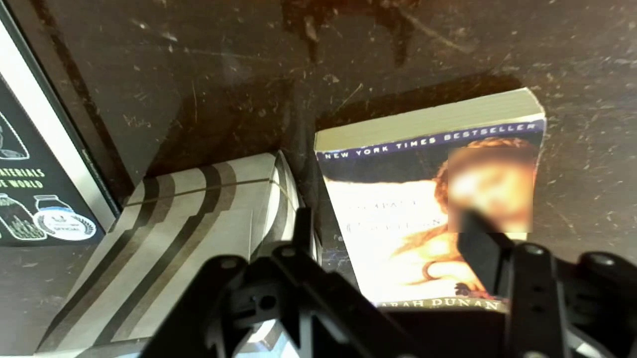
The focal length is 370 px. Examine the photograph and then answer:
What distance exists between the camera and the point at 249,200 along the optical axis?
0.714 ft

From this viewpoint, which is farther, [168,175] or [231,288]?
[168,175]

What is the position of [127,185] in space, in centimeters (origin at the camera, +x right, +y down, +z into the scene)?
(-14.9, 0.3, 28.0)

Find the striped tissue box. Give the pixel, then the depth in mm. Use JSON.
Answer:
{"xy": [173, 238], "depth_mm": 209}

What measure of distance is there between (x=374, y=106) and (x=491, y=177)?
0.086m

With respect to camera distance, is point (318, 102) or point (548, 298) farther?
point (318, 102)

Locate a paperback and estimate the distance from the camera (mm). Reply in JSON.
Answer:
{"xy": [368, 238], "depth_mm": 273}

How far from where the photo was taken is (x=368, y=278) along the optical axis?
1.007 ft

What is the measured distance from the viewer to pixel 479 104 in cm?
21.9

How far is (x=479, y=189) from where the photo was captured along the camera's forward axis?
23.6 centimetres

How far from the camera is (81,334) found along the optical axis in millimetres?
177

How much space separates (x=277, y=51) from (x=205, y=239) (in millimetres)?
114

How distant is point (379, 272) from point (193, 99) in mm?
194

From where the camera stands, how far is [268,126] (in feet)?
0.794

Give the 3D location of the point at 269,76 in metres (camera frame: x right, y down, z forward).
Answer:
(-0.031, -0.063, 0.218)

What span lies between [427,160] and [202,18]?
152 mm

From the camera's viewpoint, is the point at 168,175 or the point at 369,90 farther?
the point at 168,175

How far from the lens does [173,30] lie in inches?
7.92

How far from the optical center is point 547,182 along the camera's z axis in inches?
10.61
